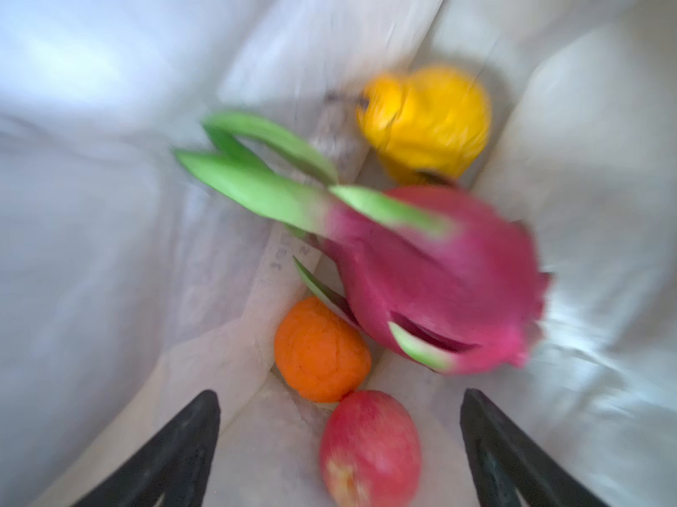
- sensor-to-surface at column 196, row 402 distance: 3 inches
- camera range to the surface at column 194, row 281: 5 inches
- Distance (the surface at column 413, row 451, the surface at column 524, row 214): 6 inches
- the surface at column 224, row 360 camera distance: 7 inches
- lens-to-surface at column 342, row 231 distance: 5 inches
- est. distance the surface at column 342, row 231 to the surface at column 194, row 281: 3 inches
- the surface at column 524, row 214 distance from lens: 7 inches
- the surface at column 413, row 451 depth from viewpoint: 7 inches
